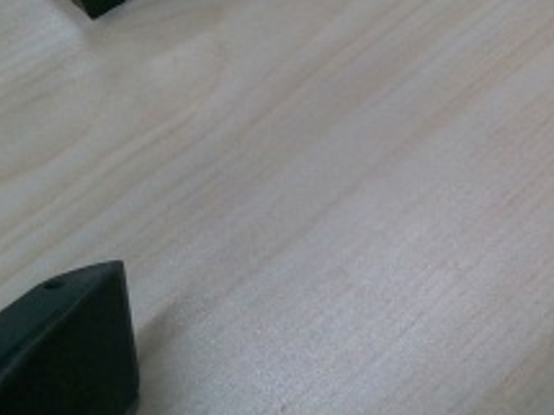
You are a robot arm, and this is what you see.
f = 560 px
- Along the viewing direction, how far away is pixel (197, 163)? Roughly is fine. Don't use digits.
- twelve centimetres
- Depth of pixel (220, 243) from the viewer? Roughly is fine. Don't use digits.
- eleven centimetres
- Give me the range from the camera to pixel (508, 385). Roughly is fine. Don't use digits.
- nine centimetres
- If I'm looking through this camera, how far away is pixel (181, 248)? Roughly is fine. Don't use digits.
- eleven centimetres
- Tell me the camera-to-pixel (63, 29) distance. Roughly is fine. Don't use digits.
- fifteen centimetres
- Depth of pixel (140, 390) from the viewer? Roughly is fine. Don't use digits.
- ten centimetres
